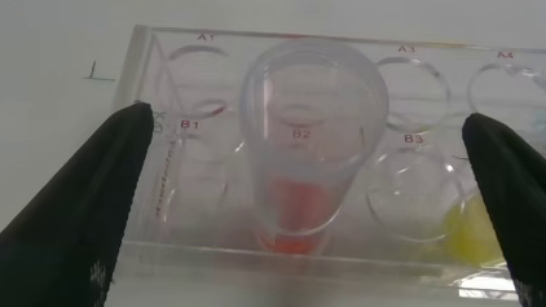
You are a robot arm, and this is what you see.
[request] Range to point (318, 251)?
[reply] 18.7 centimeters
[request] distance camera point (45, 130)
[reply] 21.3 centimeters
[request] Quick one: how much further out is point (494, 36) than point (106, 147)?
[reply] 14.5 centimeters
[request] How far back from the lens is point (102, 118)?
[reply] 21.6 centimeters
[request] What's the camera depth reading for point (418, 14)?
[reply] 24.9 centimeters
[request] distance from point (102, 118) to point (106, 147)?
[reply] 13.0 centimeters
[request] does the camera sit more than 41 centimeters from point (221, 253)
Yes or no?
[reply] no
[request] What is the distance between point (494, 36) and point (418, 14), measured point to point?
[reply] 4.6 centimeters
